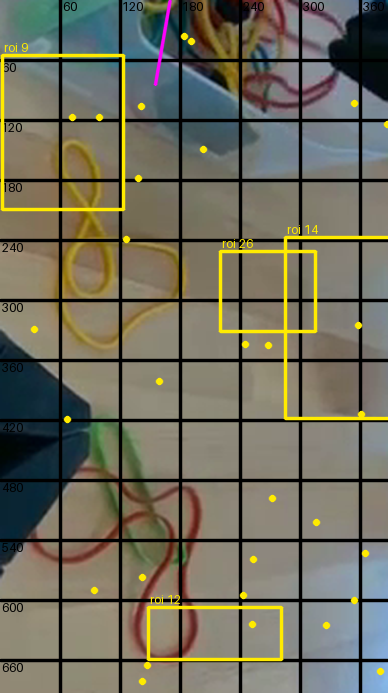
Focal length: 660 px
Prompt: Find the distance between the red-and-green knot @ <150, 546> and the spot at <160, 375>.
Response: Roughly 7.7 centimeters

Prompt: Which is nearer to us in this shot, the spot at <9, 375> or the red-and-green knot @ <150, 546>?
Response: The spot at <9, 375>

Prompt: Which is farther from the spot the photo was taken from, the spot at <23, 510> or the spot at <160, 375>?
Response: The spot at <160, 375>

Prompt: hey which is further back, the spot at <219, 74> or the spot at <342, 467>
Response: The spot at <342, 467>

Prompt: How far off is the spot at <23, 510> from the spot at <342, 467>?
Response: Roughly 35.3 centimeters

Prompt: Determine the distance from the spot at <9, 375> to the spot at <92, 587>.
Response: Roughly 21.8 centimeters

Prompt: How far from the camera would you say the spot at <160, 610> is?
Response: Roughly 29.5 centimeters

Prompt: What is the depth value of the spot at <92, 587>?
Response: Roughly 26.9 centimeters

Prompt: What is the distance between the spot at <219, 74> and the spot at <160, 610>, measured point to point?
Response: Roughly 24.8 centimeters

